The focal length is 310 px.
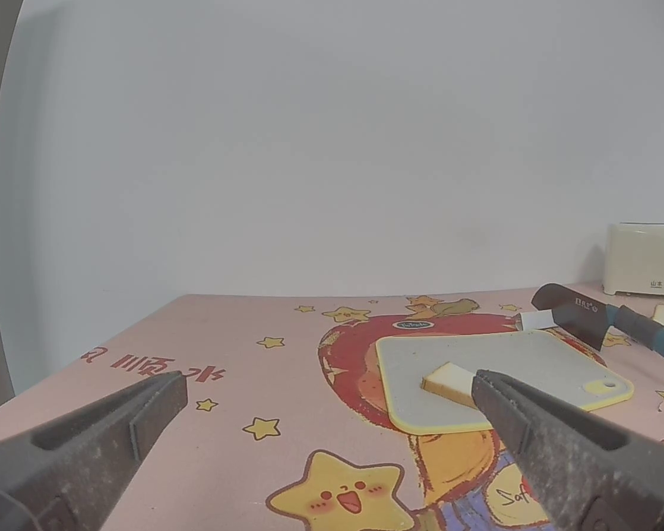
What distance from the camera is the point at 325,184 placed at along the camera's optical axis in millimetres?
625

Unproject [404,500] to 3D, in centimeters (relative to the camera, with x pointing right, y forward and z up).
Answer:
(4.6, 17.0, -14.9)

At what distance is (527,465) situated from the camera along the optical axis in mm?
71

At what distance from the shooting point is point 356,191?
2.070ft

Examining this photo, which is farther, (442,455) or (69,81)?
(69,81)

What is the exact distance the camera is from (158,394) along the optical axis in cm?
8.4

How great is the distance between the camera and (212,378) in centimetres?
31.4

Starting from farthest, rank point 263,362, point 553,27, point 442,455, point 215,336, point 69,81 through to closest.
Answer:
1. point 553,27
2. point 69,81
3. point 215,336
4. point 263,362
5. point 442,455

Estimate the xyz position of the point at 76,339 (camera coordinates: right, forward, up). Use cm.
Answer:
(-64.1, 63.9, -20.7)

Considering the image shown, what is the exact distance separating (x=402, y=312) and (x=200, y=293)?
16.60 inches

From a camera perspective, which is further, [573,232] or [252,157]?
[573,232]

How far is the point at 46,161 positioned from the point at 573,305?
1.127 m

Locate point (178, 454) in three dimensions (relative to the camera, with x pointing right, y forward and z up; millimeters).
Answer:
(-111, 199, -144)

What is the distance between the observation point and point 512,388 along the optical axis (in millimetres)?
87

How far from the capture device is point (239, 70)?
0.574m

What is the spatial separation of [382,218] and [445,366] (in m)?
0.385

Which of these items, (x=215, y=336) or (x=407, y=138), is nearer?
(x=215, y=336)

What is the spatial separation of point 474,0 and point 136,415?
957 mm

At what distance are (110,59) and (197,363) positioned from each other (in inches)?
29.42

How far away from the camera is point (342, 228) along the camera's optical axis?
0.640 metres

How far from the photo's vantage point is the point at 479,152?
2.086ft

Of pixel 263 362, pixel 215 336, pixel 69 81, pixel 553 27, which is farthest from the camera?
pixel 553 27

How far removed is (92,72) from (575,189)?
1267mm
